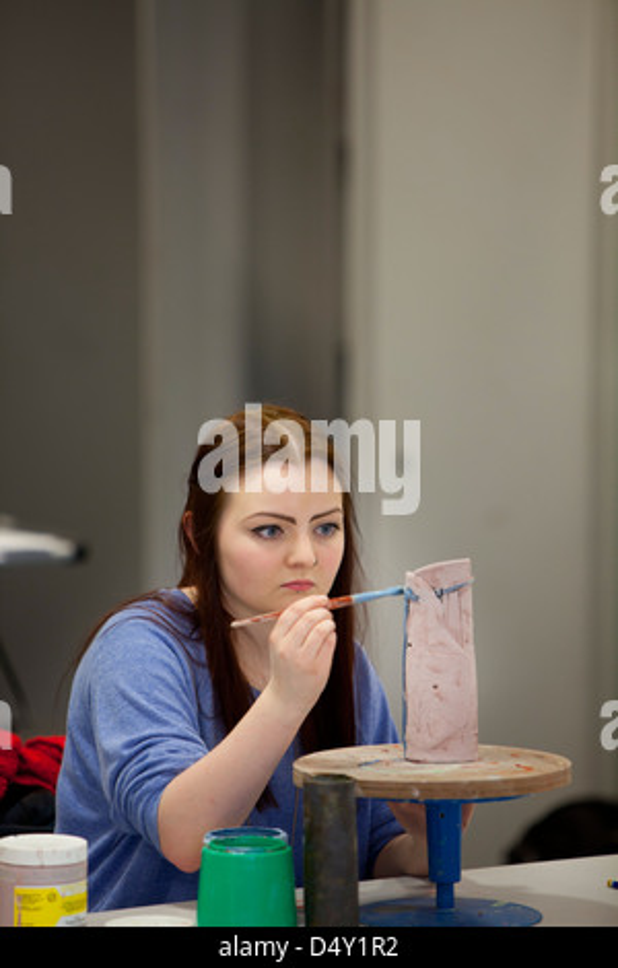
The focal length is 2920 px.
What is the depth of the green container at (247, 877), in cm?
280.7
